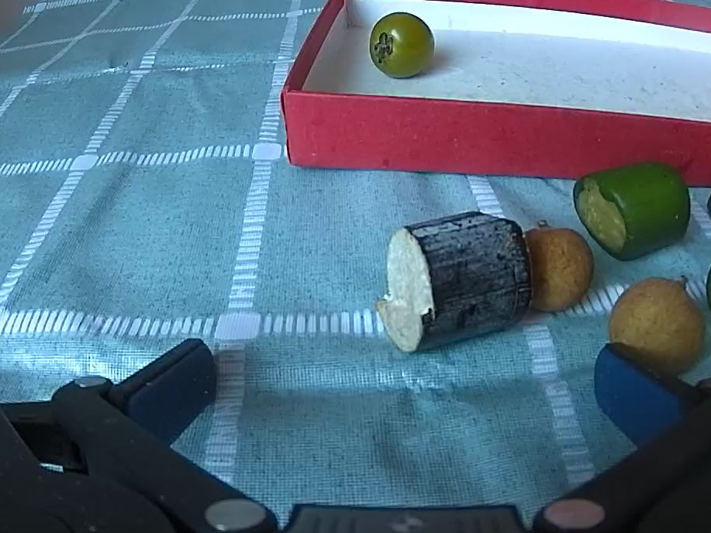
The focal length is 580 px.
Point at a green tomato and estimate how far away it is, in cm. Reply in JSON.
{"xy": [403, 45], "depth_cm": 28.8}
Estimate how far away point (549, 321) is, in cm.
17.0
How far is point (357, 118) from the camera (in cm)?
21.9
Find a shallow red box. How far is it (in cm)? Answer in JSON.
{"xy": [571, 83], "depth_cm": 31.2}
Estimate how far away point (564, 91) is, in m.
0.302
